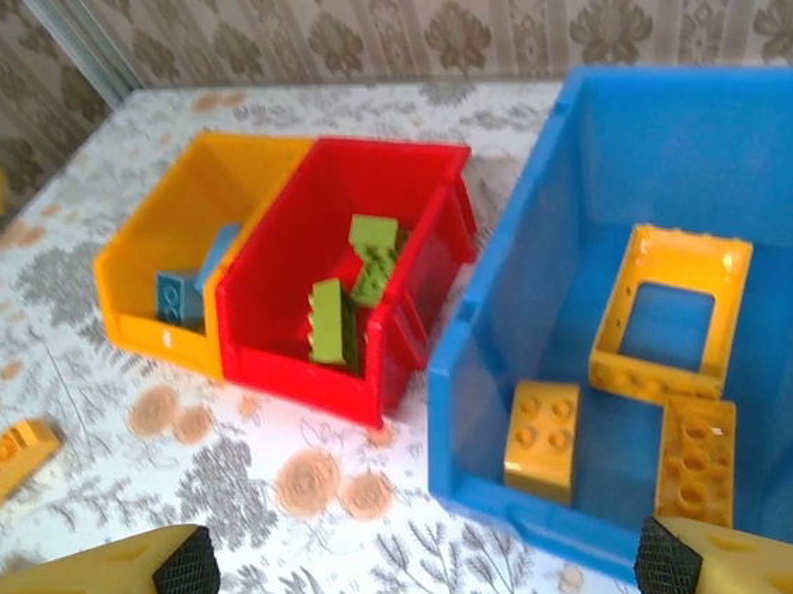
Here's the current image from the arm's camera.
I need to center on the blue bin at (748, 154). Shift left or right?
right
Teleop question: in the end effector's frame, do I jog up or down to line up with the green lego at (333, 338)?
down
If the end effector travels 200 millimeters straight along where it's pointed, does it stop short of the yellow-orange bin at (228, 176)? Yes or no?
yes
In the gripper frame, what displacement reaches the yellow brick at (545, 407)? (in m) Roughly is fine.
0.06 meters right / 0.08 meters down / 0.17 meters forward
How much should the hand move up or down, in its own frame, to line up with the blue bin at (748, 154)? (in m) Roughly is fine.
0.04 meters up
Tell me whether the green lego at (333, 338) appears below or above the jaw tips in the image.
above
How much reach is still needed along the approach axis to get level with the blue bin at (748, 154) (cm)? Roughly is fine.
about 23 centimeters
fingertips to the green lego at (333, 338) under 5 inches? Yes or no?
no
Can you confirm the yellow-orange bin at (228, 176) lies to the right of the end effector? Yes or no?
no
